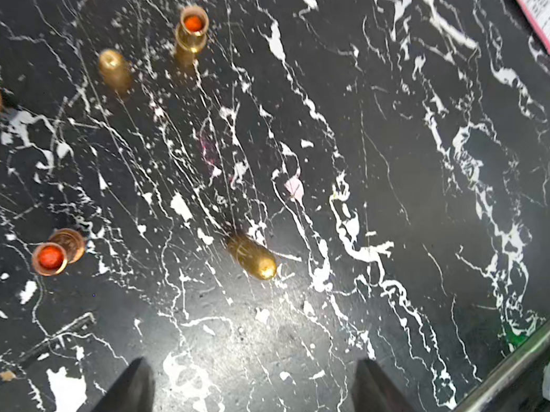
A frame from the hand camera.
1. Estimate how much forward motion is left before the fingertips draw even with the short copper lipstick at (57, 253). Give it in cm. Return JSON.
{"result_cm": 8.7}
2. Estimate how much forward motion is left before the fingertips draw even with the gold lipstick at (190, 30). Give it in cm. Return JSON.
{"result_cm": 16.2}
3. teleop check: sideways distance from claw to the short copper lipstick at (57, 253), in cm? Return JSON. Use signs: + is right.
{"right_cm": -10.5}
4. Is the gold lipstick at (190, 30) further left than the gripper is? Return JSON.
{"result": true}
